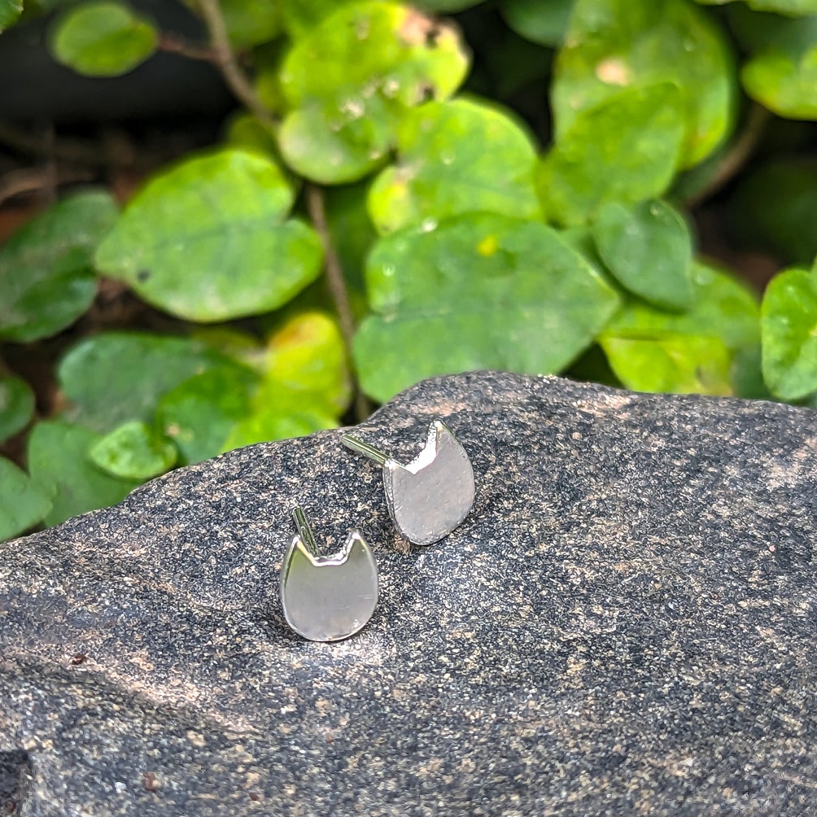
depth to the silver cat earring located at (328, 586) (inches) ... 6
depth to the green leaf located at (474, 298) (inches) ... 7
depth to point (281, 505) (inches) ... 6
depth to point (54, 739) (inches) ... 5
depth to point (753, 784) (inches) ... 5
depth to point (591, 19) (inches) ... 8
